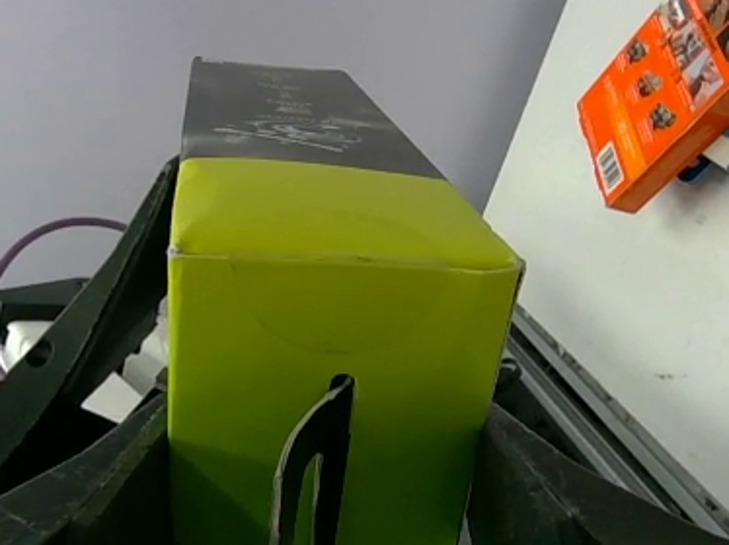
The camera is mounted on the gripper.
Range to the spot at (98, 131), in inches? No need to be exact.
28 inches.

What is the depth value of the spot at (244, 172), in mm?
134 millimeters.

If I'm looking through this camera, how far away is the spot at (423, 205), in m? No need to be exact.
0.13 meters.

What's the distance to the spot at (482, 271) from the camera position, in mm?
114 millimeters.

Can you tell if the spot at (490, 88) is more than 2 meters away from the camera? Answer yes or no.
No.

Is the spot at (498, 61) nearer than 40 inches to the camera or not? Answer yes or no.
Yes.

